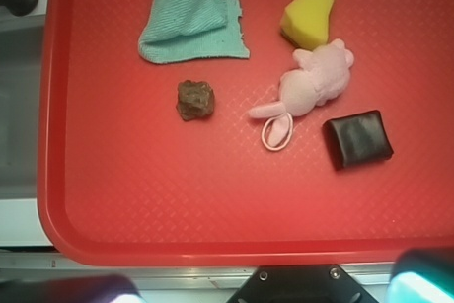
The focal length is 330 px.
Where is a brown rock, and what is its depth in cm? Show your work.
Pixel: (195, 100)
Edge pixels: (195, 81), (195, 119)
Span in the image = 119 - 81 = 38 px
True span ≈ 3.2 cm
Distance from the camera = focal length * true span / span in the image = 330 * 3.2 / 38 = 27.8 cm
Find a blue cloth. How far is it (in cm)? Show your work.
Pixel: (192, 22)
Edge pixels: (150, 14), (240, 7)
Span in the image = sqrt((240 - 150)^2 + (14 - 7)^2) = 90 px
True span ≈ 7.9 cm
Distance from the camera = focal length * true span / span in the image = 330 * 7.9 / 90 = 29.0 cm
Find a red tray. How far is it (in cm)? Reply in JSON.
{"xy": [268, 228], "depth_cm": 28.3}
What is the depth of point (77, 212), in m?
0.28
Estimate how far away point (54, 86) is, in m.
0.28
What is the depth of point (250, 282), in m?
0.27
